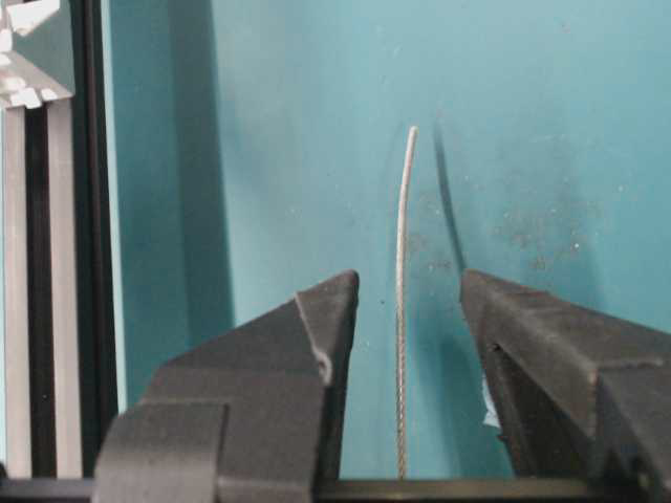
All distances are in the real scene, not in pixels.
As the crow flies, the spot at [104, 144] to the spot at [461, 65] is 4.1 in.
The spot at [169, 125] lies at roughly 8.2 in from the camera.
The camera sees the spot at [461, 65] at a depth of 7.8 in.
The estimated depth of the spot at [375, 266] from the camera is 7.6 in.
The vector from the spot at [526, 178] to the spot at [169, 125] has a length of 4.2 in.
When the spot at [526, 178] and the spot at [552, 311] are compared by distance to the camera, the closer is the spot at [552, 311].
By my estimate, the spot at [104, 144] is 7.5 in from the camera.
